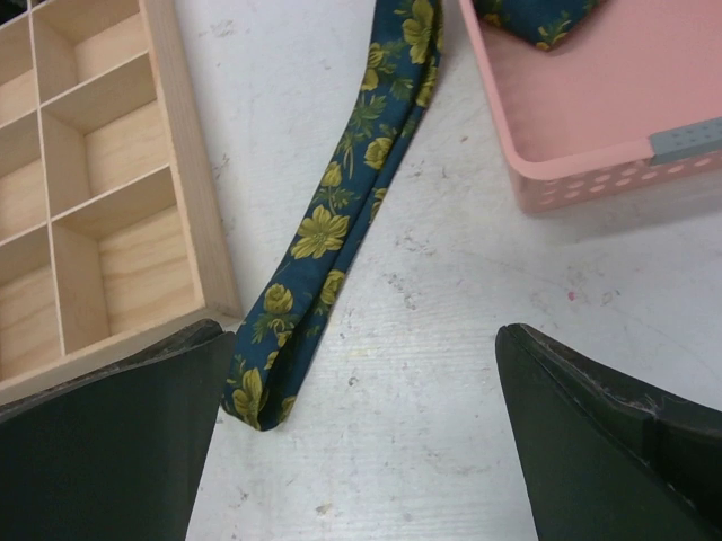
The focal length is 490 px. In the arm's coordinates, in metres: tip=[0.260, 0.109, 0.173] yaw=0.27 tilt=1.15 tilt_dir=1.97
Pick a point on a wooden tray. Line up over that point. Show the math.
Wooden tray: pixel (63, 262)
Spot straight below the gripper: (440, 366)
Offset right in the picture: about -0.269 m
Offset up in the picture: about 0.078 m
Picture right, in the arm's axes = (cos(yaw), sin(yaw)) = (cos(0.27), sin(0.27)) = (0.964, 0.267)
Picture up, in the arm's axes = (-sin(yaw), cos(yaw)) = (-0.267, 0.964)
Move = offset right * picture right + offset up * picture up = -0.269 * (0.964, 0.267) + 0.078 * (-0.267, 0.964) = (-0.280, 0.003) m
New position = tip + move = (0.260, 0.109) + (-0.280, 0.003) = (-0.020, 0.112) m
Length of the move = sqrt((-0.280)^2 + 0.003^2) = 0.280 m
Lined up to begin with (within 0.02 m)? 0.280 >= 0.02, so no
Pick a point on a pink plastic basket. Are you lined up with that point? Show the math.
Pink plastic basket: pixel (698, 85)
Spot straight below the gripper: (440, 366)
Offset right in the picture: about 0.172 m
Offset up in the picture: about 0.172 m
Picture right, in the arm's axes = (cos(yaw), sin(yaw)) = (cos(0.27), sin(0.27)) = (0.964, 0.267)
Picture up, in the arm's axes = (-sin(yaw), cos(yaw)) = (-0.267, 0.964)
Move = offset right * picture right + offset up * picture up = 0.172 * (0.964, 0.267) + 0.172 * (-0.267, 0.964) = (0.120, 0.212) m
New position = tip + move = (0.260, 0.109) + (0.120, 0.212) = (0.380, 0.321) m
Length of the move = sqrt(0.120^2 + 0.212^2) = 0.244 m
Lined up (within 0.02 m)? 0.244 >= 0.02, so no
